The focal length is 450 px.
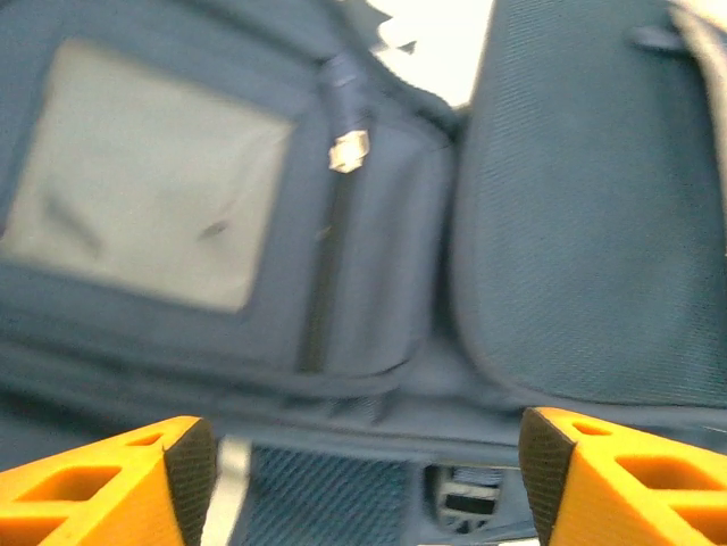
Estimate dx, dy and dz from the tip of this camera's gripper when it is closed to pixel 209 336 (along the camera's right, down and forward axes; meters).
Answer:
(-0.055, -0.012, 0.064)

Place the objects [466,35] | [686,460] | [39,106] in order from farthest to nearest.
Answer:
[466,35] → [39,106] → [686,460]

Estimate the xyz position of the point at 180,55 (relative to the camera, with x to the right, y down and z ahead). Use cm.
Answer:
(-6.6, -8.0, 16.3)

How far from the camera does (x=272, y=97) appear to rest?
171mm

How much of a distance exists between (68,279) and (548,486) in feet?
0.502

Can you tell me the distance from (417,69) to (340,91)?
4.2 cm

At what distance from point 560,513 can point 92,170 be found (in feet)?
0.542

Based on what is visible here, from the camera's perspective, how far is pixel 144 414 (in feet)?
0.493

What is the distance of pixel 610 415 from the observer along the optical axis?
0.175 m

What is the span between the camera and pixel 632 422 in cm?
17.8

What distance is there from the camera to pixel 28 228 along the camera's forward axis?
14.6 cm

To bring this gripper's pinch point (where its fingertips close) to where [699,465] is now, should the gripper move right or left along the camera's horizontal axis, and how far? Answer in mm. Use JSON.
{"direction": "right", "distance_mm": 49}

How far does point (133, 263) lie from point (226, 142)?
0.055 meters

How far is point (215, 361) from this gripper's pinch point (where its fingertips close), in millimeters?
82

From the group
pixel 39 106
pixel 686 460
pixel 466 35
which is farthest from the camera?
pixel 466 35

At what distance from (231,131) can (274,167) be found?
0.067 feet

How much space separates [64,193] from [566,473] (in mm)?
164

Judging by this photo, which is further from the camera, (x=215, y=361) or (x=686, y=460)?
(x=215, y=361)

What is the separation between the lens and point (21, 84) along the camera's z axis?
0.147 meters

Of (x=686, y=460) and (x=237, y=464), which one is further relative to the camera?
(x=237, y=464)

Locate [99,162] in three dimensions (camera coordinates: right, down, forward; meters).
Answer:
(-0.089, -0.038, 0.151)

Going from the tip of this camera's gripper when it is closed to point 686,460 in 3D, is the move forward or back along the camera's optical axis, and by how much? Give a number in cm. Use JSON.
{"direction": "back", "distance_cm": 2.5}

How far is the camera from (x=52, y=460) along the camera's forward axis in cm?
7.3

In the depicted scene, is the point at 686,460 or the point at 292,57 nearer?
the point at 686,460

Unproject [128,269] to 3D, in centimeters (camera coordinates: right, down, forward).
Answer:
(-7.9, -0.1, 15.3)

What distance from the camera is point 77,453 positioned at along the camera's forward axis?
7.5cm

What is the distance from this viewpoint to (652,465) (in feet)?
0.233
